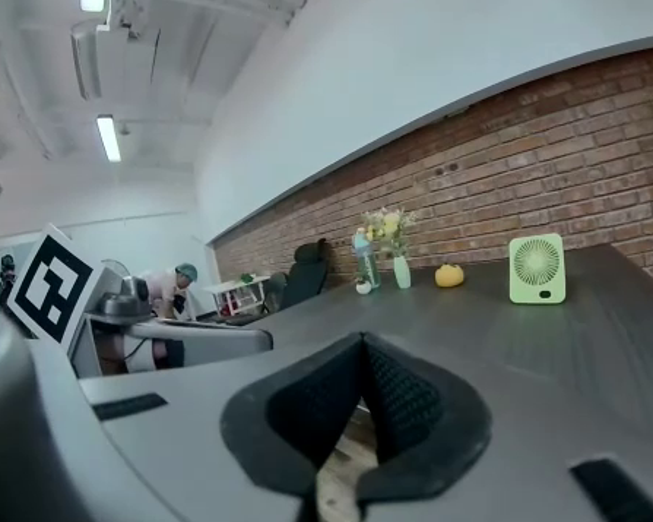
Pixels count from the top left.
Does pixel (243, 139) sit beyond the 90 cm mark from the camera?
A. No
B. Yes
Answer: B
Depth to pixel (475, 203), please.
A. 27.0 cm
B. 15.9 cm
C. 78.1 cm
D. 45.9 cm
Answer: C
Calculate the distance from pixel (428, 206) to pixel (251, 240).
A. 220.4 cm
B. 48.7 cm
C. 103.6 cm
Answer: A
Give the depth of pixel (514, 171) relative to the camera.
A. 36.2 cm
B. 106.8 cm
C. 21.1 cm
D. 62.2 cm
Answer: D
